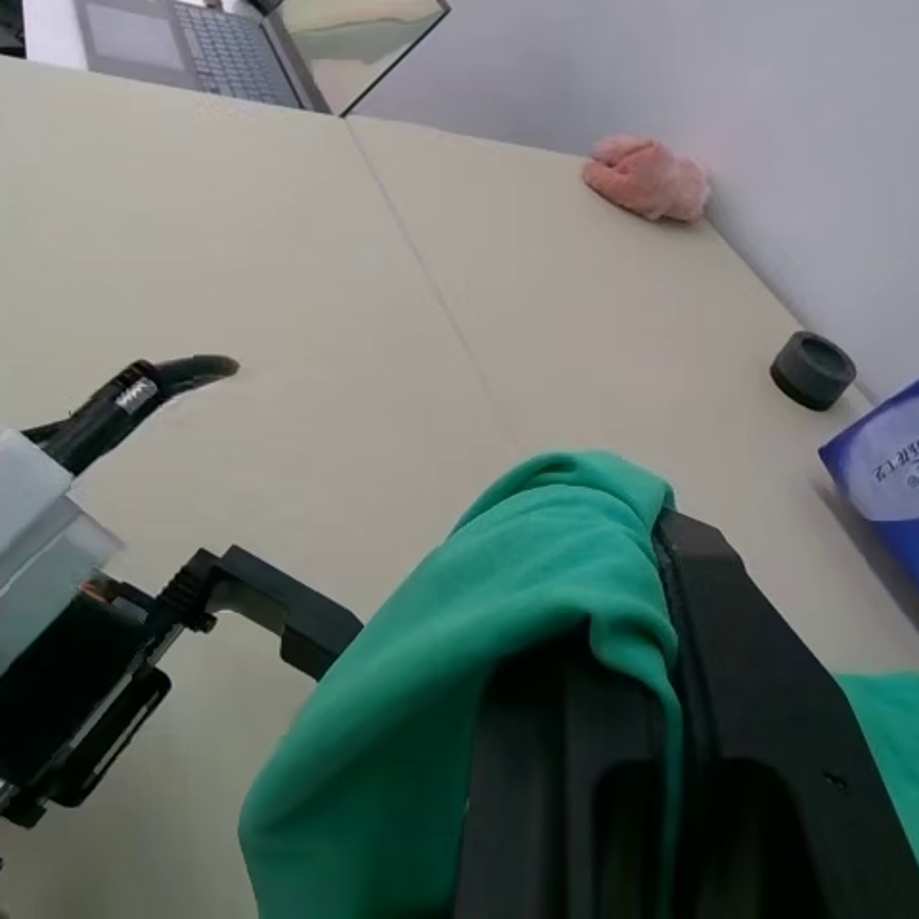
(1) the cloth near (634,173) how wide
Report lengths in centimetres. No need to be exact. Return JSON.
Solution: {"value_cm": 7}
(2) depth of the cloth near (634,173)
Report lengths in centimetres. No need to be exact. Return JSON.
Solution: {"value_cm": 74}
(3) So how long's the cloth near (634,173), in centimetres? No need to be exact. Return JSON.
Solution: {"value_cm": 13}
